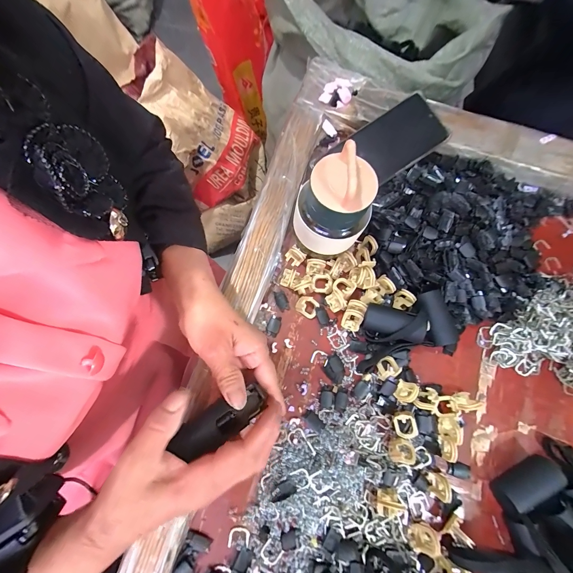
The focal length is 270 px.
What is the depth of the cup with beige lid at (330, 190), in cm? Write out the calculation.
Edge pixels: (355, 143), (296, 238)
Physical size ≈ 11.1 cm
Size in the image = √((355 − 296)² + (238 − 143)²) = 112 px
Distance = focal length × physical size / size in the image = 270 × 11.1 / 112 = 26.8 cm
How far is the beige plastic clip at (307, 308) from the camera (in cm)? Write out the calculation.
Edge pixels: (296, 302), (316, 315)
Physical size ≈ 2.7 cm
Size in the image = √((316 − 296)² + (315 − 302)²) = 24 px
Distance = focal length × physical size / size in the image = 270 × 2.7 / 24 = 30.4 cm
